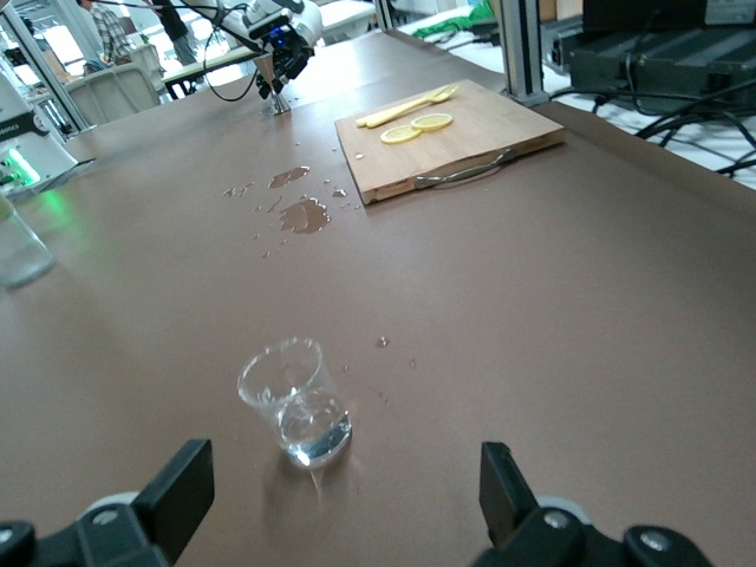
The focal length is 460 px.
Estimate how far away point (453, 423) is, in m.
0.260
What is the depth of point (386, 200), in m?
0.517
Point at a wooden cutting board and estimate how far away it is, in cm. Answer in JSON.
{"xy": [491, 124], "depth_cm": 57.0}
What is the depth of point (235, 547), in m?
0.234
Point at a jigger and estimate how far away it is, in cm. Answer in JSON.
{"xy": [264, 62], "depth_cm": 93.2}
